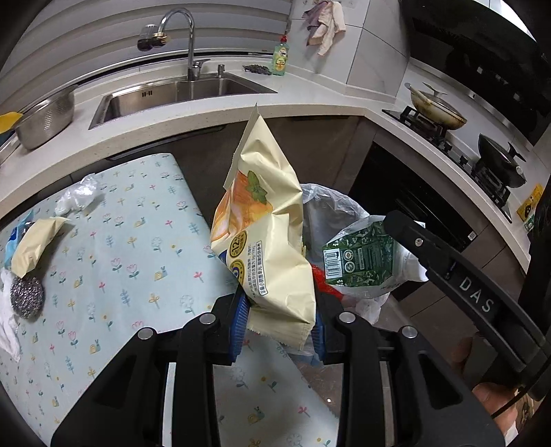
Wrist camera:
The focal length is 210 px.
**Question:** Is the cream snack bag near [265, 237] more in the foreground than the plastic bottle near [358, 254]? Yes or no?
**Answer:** yes

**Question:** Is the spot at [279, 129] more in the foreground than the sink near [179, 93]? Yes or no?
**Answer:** yes

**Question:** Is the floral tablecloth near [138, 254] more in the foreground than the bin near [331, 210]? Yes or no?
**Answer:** yes

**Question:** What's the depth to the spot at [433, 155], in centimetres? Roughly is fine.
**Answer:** 58 cm

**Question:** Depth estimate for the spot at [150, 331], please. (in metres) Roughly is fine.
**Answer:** 0.06 m

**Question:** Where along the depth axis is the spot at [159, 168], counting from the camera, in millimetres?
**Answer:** 361 mm

